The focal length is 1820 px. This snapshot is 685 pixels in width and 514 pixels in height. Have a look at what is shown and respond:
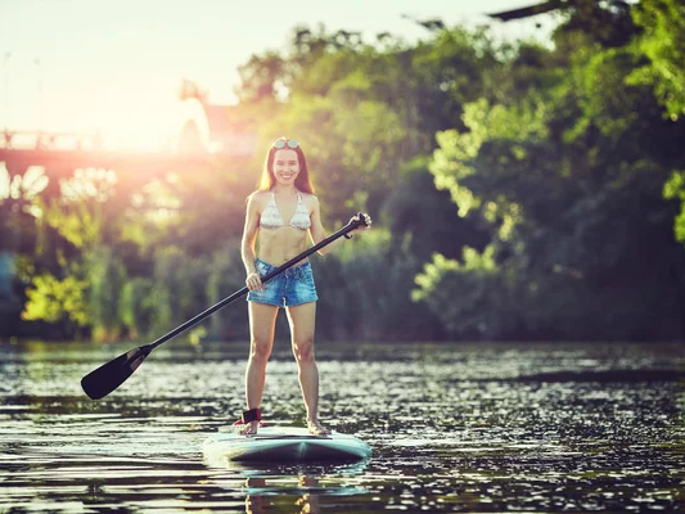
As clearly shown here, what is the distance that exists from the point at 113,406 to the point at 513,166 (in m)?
37.0

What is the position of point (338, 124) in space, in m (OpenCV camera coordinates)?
(-0.16, -5.55, 75.69)

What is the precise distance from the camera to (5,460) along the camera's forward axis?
1210 cm

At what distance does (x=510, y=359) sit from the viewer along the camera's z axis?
33852 millimetres

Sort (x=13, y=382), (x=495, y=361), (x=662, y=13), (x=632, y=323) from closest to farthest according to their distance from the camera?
(x=13, y=382) < (x=495, y=361) < (x=662, y=13) < (x=632, y=323)

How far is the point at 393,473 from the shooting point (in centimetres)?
1103

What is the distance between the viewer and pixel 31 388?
76.1 feet

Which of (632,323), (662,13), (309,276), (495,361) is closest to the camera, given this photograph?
(309,276)

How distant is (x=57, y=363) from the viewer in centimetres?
3424

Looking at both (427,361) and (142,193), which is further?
(142,193)

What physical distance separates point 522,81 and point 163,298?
2102cm

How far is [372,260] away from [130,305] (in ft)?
26.9

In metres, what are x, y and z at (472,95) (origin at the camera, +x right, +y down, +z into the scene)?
(5.54, -6.88, 77.45)

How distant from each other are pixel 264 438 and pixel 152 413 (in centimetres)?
552

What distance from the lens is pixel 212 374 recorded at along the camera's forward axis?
89.6 ft

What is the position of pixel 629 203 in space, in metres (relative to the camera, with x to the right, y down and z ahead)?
(8.11, -1.51, 51.40)

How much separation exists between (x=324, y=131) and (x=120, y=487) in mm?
66040

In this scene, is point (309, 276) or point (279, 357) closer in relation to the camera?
point (309, 276)

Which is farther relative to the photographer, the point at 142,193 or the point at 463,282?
the point at 142,193

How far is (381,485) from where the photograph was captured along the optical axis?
10352 mm

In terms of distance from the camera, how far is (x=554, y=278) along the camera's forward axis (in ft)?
175

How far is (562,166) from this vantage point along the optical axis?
53.7 metres

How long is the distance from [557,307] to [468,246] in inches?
531
